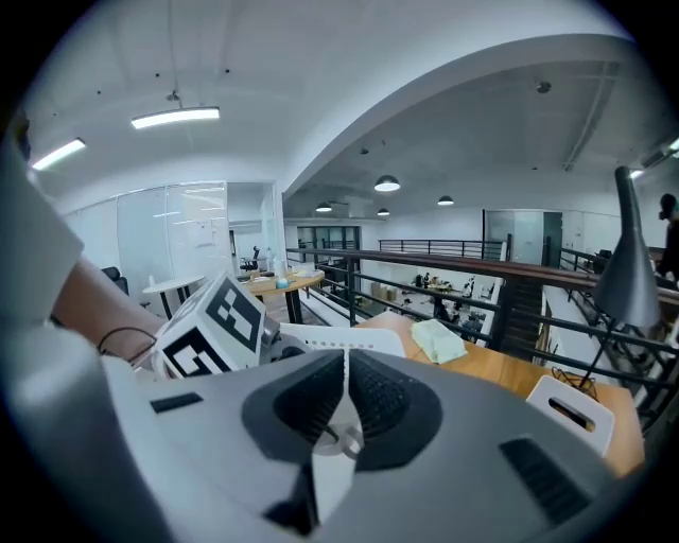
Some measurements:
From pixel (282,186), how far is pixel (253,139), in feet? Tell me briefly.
Roughly 3.6 feet in a straight line.
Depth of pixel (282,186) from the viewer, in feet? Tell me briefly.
Looks like 9.3 feet.
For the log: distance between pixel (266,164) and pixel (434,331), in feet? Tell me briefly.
The distance is about 11.7 feet.
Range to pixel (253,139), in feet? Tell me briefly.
I'd estimate 7.3 feet.
